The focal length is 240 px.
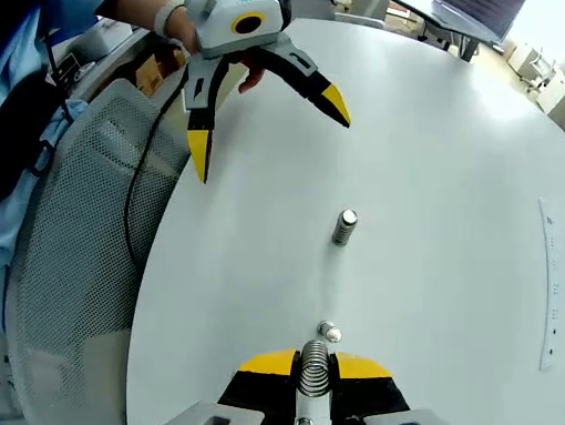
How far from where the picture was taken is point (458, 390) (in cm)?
14.8

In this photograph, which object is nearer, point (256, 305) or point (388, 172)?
point (256, 305)

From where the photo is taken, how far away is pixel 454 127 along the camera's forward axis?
0.292 meters

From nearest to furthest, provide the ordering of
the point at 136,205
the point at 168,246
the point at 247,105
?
the point at 168,246 < the point at 136,205 < the point at 247,105

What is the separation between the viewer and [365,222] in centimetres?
23.7

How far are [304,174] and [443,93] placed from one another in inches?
13.34

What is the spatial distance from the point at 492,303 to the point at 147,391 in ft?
1.390

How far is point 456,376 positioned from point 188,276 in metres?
0.317

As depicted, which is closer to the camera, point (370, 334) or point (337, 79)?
point (370, 334)

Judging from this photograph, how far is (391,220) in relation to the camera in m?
0.236

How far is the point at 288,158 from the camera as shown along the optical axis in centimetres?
27.7

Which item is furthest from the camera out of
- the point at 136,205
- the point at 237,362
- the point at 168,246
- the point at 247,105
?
the point at 247,105

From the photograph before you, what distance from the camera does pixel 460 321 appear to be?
182 millimetres

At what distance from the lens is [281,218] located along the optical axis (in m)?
0.246

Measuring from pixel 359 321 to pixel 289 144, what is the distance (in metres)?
0.217

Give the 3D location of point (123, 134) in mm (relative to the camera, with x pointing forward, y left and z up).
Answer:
(235, 200, 102)

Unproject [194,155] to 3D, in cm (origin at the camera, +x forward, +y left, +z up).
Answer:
(20.6, 8.3, 5.4)

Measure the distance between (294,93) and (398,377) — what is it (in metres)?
0.392

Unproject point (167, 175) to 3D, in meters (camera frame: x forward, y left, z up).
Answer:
(0.300, 0.161, 0.054)

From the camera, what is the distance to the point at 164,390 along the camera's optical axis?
179mm

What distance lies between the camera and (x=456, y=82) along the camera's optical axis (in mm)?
351

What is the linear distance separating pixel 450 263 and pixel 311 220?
0.544ft
